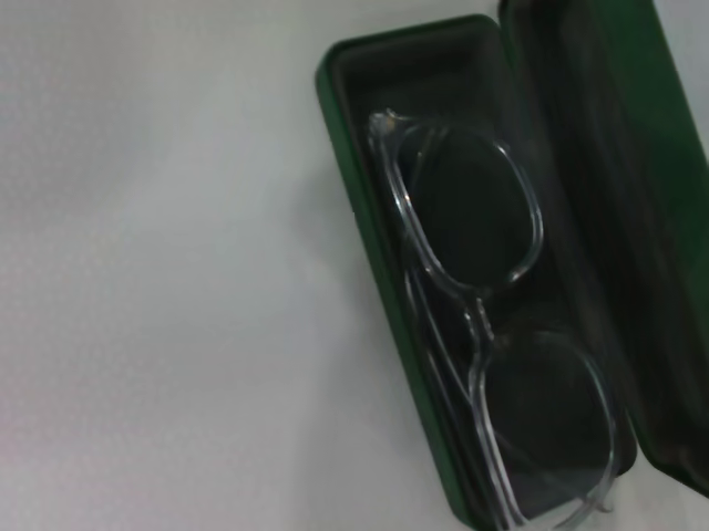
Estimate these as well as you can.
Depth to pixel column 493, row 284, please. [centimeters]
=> Maybe 22.0 cm.
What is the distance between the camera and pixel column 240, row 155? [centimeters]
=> Maybe 21.3 cm.
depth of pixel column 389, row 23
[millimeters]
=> It's about 233 mm away.
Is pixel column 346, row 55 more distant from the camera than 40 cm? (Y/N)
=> N
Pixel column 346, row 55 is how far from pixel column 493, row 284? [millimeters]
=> About 87 mm apart.
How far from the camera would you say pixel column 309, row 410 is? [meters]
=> Somewhere near 0.209 m.
